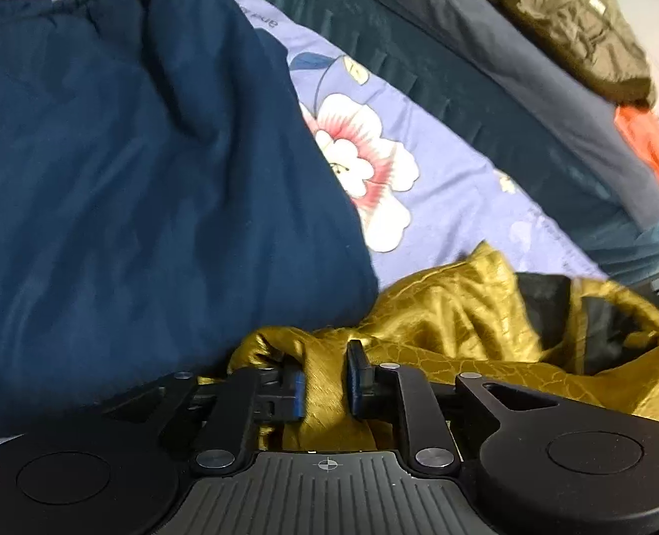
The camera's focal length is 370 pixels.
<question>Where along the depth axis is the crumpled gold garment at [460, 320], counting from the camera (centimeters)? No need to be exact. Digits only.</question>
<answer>23</answer>
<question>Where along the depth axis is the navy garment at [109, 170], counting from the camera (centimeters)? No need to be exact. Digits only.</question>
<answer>16</answer>
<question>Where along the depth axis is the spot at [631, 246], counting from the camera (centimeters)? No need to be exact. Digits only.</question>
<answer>60</answer>
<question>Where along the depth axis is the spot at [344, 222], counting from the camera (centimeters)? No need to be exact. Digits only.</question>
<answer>19</answer>
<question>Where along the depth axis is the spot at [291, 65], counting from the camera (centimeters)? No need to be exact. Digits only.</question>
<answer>31</answer>
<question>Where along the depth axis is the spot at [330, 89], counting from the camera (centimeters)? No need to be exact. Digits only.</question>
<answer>31</answer>
